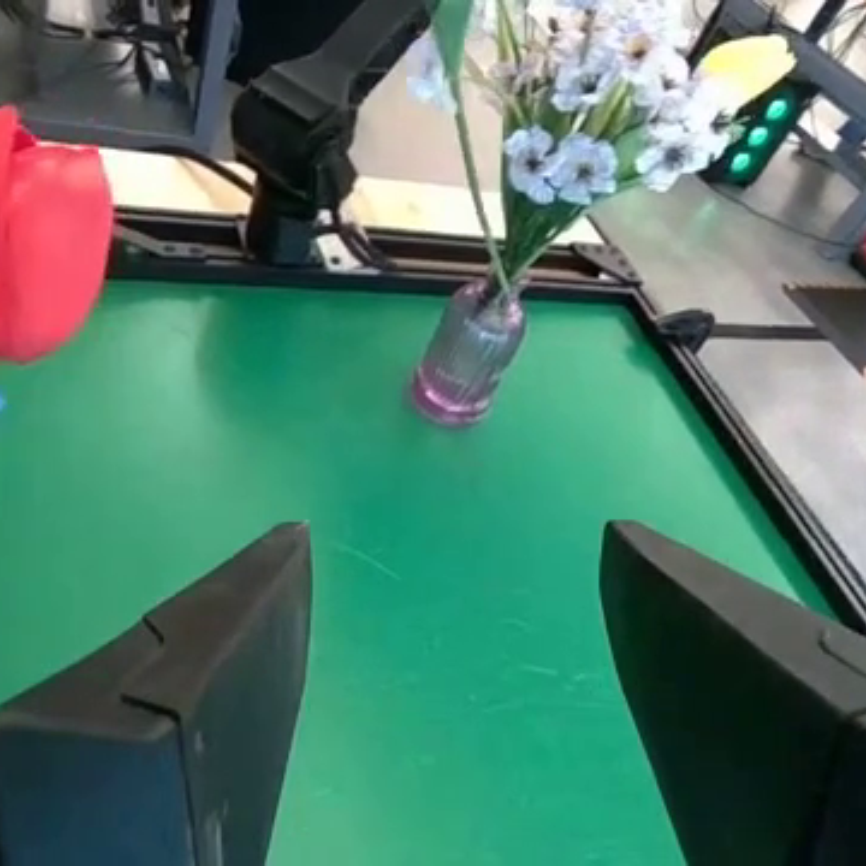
What is the full left/right, up/down, forward/back move of the jaws toward the red tulip at (13, 229)? I need it in inches. Leave out the unit. Positive means right and down and forward.

(-3.3, -1.5, 2.4)

